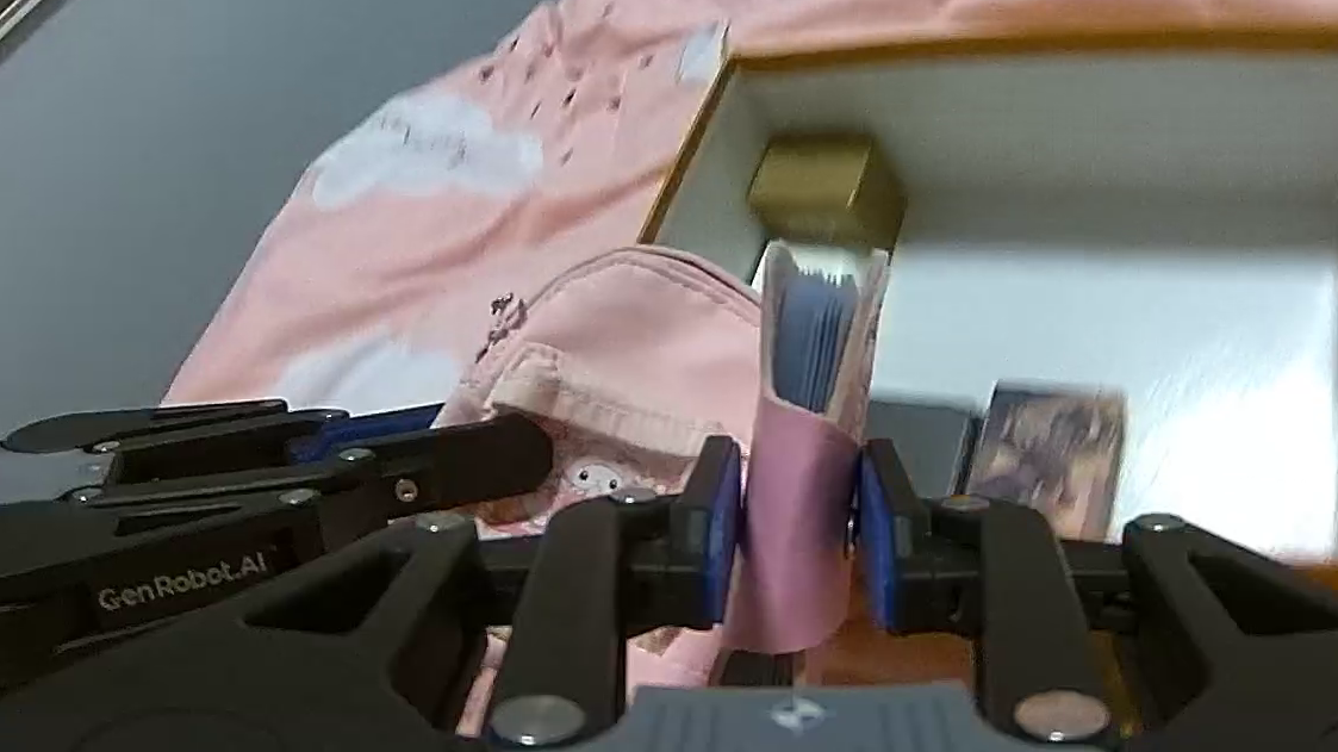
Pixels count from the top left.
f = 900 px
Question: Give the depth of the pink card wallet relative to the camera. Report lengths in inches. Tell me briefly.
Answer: Depth: 5.2 inches.

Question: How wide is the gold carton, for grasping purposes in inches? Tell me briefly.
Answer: Looks like 3.3 inches.

